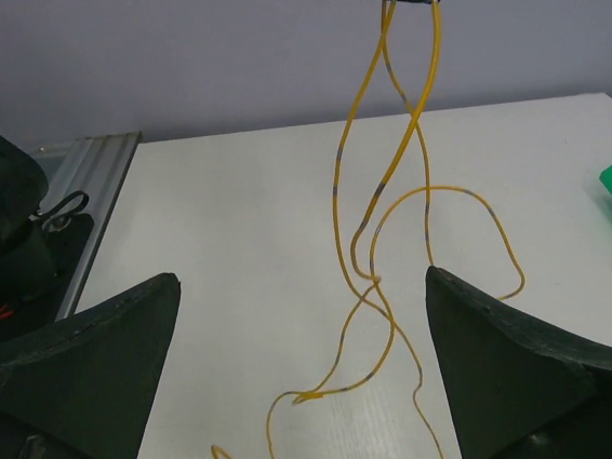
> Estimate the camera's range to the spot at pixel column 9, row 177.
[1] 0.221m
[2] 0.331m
2
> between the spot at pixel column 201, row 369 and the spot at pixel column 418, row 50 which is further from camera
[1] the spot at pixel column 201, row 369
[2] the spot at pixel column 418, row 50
2
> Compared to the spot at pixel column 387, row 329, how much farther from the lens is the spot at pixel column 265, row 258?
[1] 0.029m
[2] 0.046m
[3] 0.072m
3
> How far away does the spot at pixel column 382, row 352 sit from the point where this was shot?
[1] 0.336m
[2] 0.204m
1
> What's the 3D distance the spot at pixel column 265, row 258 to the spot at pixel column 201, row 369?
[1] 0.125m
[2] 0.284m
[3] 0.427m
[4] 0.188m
1
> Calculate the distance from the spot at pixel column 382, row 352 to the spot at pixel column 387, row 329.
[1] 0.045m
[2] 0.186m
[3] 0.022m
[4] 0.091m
3
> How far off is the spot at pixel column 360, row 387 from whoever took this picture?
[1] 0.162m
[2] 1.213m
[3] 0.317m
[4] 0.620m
3
